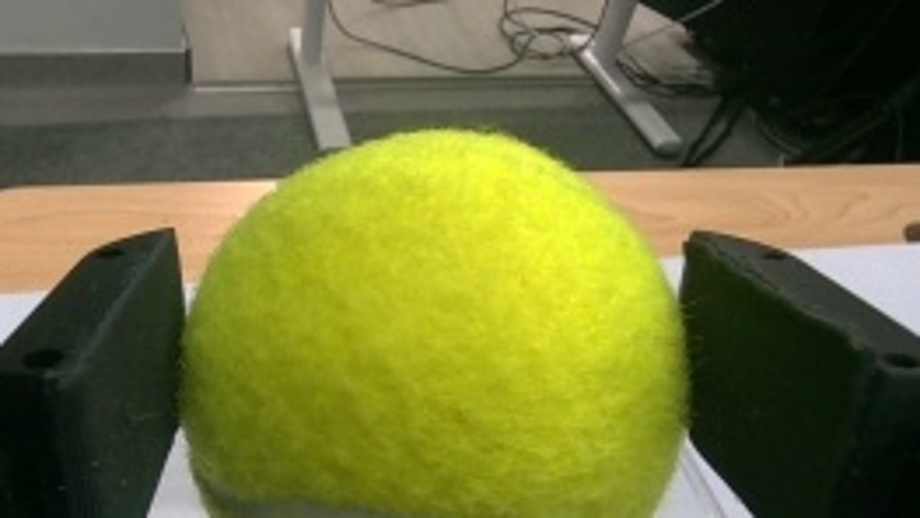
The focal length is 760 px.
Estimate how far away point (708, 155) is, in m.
1.838
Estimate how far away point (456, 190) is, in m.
0.075
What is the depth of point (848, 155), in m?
1.529
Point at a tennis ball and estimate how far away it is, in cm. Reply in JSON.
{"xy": [435, 376], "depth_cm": 6.8}
